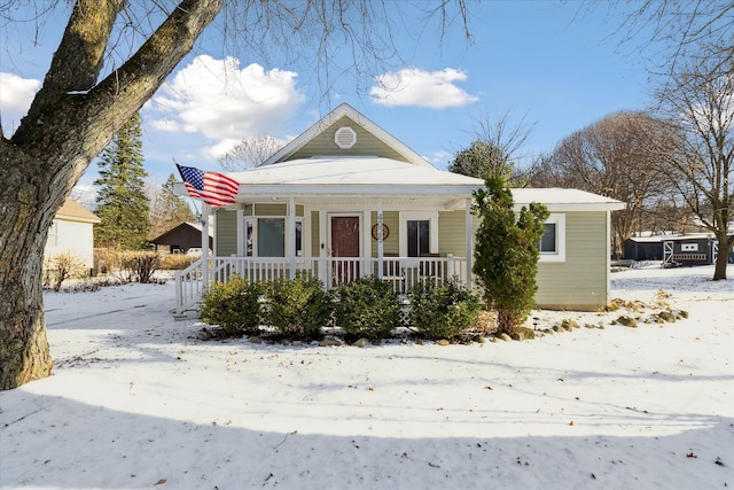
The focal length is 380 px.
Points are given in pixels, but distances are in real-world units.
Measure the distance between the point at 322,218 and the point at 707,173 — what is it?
17.3m

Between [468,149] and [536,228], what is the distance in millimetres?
15712

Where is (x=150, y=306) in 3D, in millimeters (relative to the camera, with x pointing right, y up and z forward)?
(-6237, -1787, 10891)

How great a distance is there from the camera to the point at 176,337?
6.97m

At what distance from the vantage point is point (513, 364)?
5.50 m

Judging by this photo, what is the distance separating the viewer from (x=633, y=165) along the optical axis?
23719 mm

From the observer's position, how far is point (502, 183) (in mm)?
7105

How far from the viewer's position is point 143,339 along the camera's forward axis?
690cm

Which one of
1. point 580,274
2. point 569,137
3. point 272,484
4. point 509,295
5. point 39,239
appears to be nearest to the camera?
point 272,484

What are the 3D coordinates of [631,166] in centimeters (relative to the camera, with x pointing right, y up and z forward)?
(1710, 505, 2442)

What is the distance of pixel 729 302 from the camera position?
10.9m

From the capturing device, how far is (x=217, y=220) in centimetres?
1061

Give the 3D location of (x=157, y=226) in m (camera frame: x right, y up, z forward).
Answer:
(-26.51, 2.32, 47.81)

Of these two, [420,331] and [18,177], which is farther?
[420,331]

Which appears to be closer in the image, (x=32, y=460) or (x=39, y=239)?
(x=32, y=460)

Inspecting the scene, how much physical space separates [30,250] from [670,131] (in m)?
21.9

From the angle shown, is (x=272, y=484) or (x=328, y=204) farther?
(x=328, y=204)

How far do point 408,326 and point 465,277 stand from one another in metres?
2.62

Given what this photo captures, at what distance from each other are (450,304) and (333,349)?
224 cm

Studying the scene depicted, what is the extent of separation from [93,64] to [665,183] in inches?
991

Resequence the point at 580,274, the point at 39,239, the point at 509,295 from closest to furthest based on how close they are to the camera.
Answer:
1. the point at 39,239
2. the point at 509,295
3. the point at 580,274

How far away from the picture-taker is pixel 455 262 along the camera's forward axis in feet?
28.0

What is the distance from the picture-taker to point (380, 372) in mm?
5121
